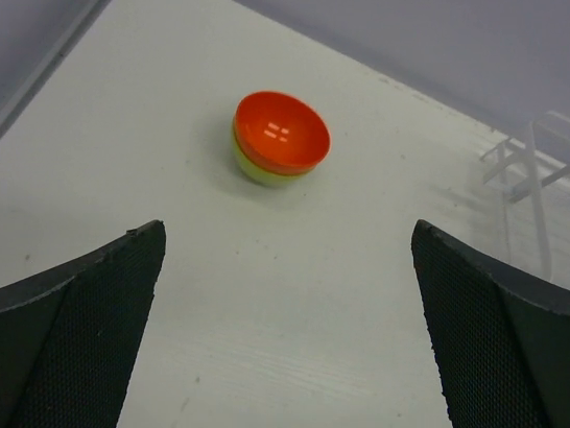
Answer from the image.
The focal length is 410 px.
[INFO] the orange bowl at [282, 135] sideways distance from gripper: 1.9 cm left
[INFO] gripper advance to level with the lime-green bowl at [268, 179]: 22.7 cm
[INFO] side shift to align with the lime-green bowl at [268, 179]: 3.2 cm left
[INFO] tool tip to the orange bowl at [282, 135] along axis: 29.3 cm
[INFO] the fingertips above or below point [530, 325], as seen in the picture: above
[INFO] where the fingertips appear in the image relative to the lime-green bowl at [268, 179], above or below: below
